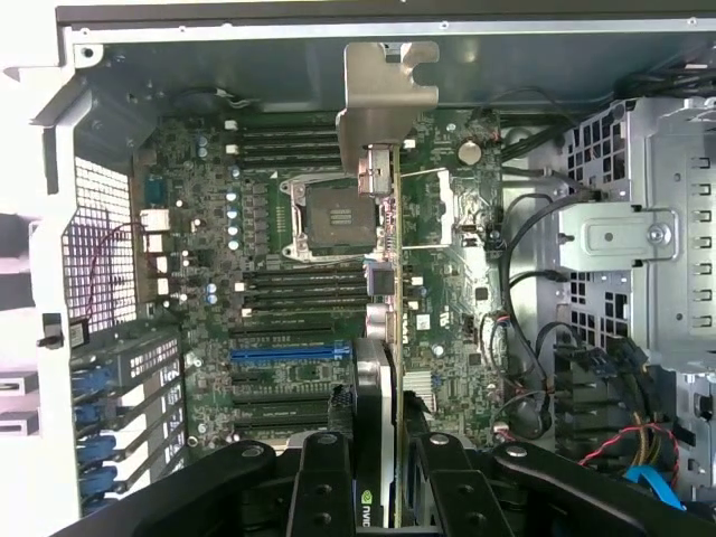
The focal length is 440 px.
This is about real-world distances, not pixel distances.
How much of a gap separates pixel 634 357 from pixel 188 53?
34.4 centimetres

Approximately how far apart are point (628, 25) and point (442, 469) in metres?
0.26

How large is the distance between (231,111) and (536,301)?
1.045 ft

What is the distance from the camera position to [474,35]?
23.7 cm

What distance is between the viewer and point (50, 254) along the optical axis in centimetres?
22.8

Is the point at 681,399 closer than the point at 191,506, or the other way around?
the point at 191,506

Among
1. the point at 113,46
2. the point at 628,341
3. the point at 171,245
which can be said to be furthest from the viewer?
the point at 171,245

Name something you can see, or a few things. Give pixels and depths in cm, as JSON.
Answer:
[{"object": "gpu", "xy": [386, 281], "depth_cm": 14.7}, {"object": "CPU socket", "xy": [336, 212], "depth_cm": 38.0}, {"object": "motherboard", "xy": [280, 324], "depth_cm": 38.2}]

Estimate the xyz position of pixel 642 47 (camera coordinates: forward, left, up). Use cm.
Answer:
(26.7, -17.5, 13.9)

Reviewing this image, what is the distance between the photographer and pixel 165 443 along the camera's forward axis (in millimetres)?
339

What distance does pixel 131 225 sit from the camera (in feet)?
1.11

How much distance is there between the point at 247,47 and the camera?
0.804ft

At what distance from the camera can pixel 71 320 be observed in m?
0.24

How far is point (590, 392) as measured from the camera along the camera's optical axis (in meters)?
0.32

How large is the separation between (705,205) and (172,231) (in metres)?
0.41

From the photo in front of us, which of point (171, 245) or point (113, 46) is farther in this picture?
point (171, 245)

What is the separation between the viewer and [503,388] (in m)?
0.39

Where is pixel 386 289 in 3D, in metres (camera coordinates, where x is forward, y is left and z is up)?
(0.148, -0.010, -0.005)
